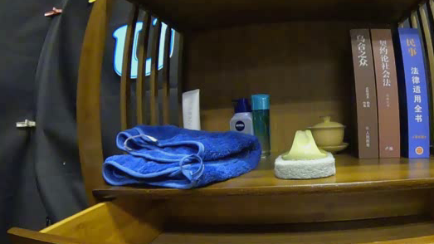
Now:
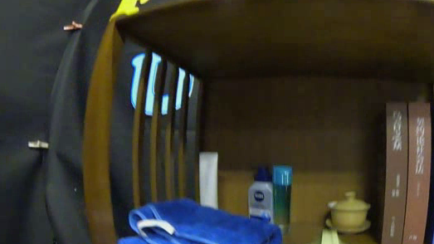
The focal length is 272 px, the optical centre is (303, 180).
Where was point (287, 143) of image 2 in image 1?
[264, 79]
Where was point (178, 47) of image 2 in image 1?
[162, 0]
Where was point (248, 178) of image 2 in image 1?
[229, 112]
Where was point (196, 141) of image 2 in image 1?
[178, 85]
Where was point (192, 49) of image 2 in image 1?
[174, 1]
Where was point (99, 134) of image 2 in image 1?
[95, 64]
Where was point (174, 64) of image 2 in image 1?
[158, 17]
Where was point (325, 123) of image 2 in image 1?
[298, 59]
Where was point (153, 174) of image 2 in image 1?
[139, 107]
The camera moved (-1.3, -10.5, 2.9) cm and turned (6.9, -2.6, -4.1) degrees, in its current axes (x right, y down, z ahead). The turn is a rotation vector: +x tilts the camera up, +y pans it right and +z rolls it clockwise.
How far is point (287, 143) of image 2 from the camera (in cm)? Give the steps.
Same point in image 1: (264, 79)
Lens distortion: too large to triangulate
Estimated depth ~ 58.1 cm
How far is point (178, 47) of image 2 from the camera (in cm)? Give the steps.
Same point in image 1: (162, 0)
Lens distortion: too large to triangulate
Estimated depth ~ 35.6 cm
